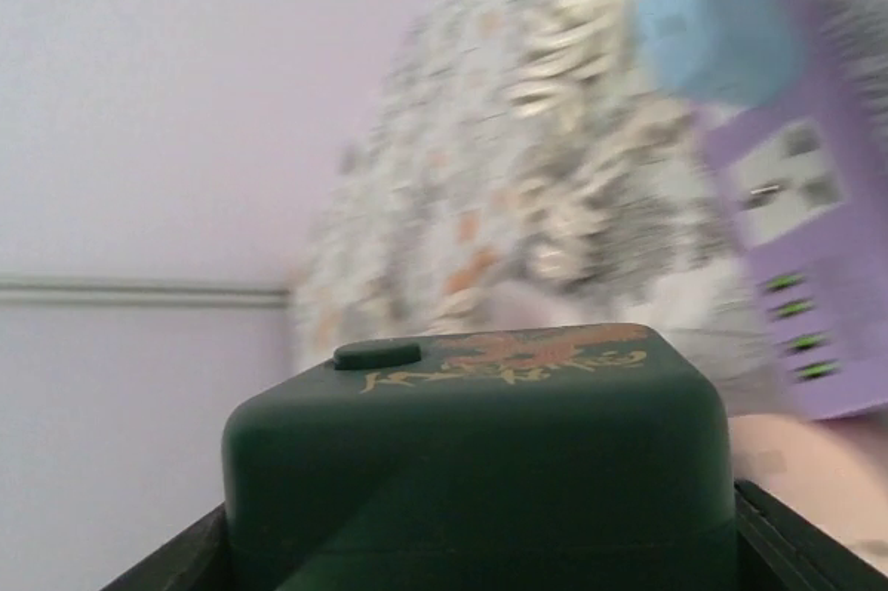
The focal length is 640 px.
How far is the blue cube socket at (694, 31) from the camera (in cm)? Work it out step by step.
Actual span ≈ 5.6 cm
Opposite edges: (634, 19), (803, 54)
Span in pixels = √((803 - 634)² + (54 - 19)²) = 173 px
Depth = focal length · actual span / span in pixels = 640 · 5.6 / 173 = 20.7 cm
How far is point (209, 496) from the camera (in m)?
0.815
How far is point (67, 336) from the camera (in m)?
0.821
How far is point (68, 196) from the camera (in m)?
0.683
